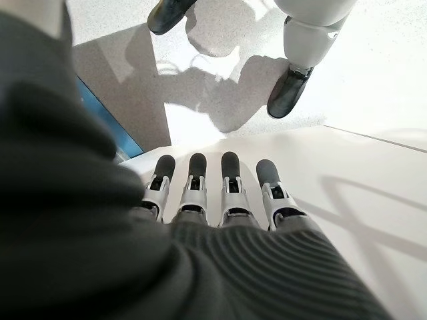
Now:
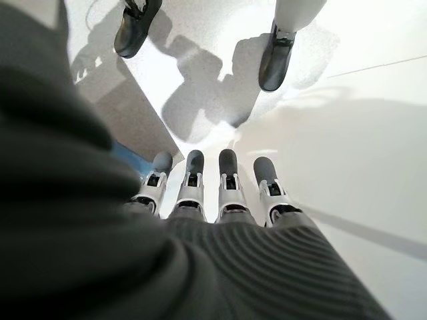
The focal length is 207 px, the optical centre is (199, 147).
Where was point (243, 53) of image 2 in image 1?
[261, 70]
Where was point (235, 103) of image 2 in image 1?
[236, 113]
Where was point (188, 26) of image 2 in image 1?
[220, 24]
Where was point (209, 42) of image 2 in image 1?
[233, 47]
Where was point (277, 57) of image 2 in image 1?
[288, 87]
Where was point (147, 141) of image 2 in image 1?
[142, 116]
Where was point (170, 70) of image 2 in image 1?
[189, 59]
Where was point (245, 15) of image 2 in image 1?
[276, 35]
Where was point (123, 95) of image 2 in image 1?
[137, 65]
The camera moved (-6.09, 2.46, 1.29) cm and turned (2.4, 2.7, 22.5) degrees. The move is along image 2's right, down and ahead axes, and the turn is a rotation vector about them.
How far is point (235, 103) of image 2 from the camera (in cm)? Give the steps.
In image 1: (236, 113)
Lens distortion: small
With the camera's turn undone = (236, 113) rotated by (-2.4, -2.7, -22.5) degrees = (212, 112)
Parallax in x = 212 − 235 = -23 px
Pixels from centre = 212 − 199 = 13 px
Depth = (focal length × move right − pixels from centre × move ahead) / parallax = (207 × (-6.09) − 13 × 1.29) / (-23) = (-1260.63 − 16.77) / (-23) = -1277.4 / (-23) = 55.5 cm
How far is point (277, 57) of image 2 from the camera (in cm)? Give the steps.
In image 1: (288, 87)
Lens distortion: small
With the camera's turn undone = (288, 87) rotated by (-2.4, -2.7, -22.5) degrees = (249, 70)
Parallax in x = 249 − 277 = -28 px
Pixels from centre = 249 − 199 = 50 px
Depth = (focal length × move right − pixels from centre × move ahead) / parallax = (207 × (-6.09) − 50 × 1.29) / (-28) = (-1260.63 − 64.5) / (-28) = -1325.13 / (-28) = 47.3 cm
